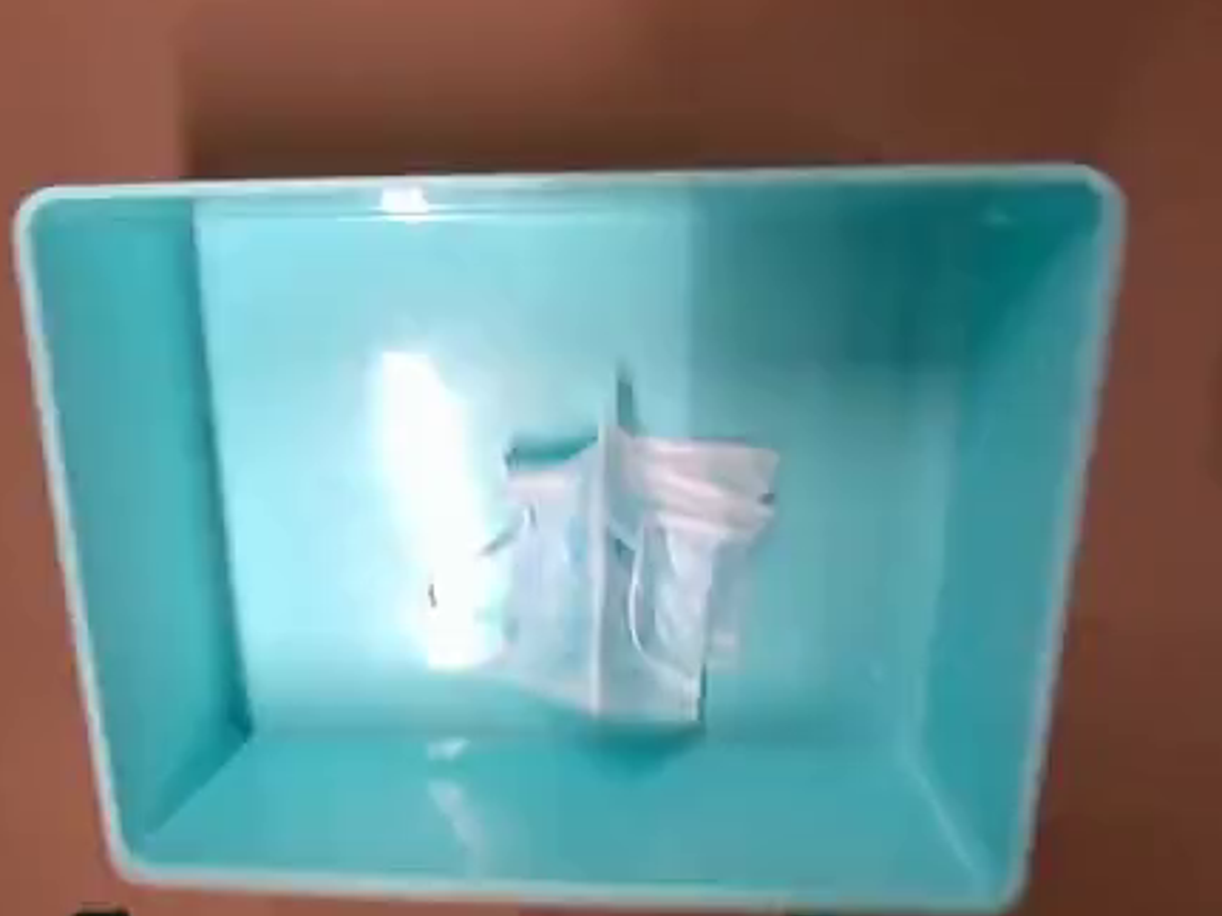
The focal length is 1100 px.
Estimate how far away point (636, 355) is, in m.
0.425
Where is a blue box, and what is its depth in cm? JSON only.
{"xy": [129, 622], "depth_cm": 40.5}
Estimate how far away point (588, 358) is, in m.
0.427
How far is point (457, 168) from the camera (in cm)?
40.9
